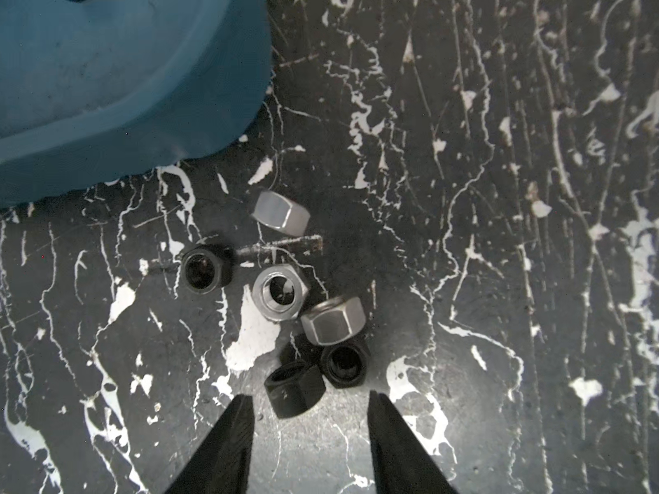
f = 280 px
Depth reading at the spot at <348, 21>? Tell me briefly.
Approximately 12.9 cm.
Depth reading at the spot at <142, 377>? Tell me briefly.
Approximately 14.1 cm.
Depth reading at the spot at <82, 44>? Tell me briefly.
Approximately 13.8 cm.
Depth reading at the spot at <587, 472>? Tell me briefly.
Approximately 12.4 cm.
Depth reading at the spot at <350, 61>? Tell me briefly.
Approximately 12.9 cm.
